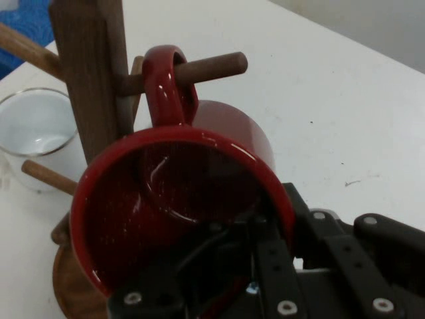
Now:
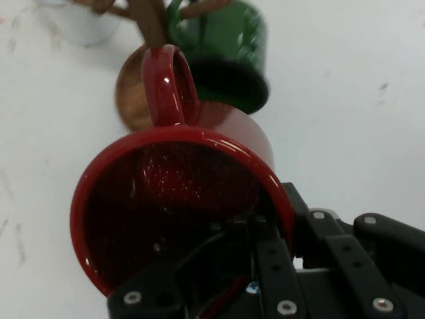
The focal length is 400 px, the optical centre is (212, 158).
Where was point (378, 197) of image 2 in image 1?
out of view
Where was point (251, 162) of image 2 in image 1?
moved
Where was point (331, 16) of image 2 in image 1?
hidden
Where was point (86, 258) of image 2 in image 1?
moved
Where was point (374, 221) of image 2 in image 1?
on the gripper
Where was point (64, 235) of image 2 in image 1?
out of view
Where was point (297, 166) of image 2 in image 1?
out of view
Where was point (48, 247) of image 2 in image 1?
out of view
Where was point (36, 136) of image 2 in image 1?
out of view
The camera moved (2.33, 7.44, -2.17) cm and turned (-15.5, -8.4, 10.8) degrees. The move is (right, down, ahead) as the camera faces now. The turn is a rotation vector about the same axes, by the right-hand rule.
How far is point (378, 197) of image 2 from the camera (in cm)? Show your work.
In image 1: out of view, so can't triangulate
Estimated depth ~ 39.5 cm
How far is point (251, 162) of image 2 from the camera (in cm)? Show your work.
In image 1: it moved, so can't triangulate
Estimated depth ~ 15.1 cm
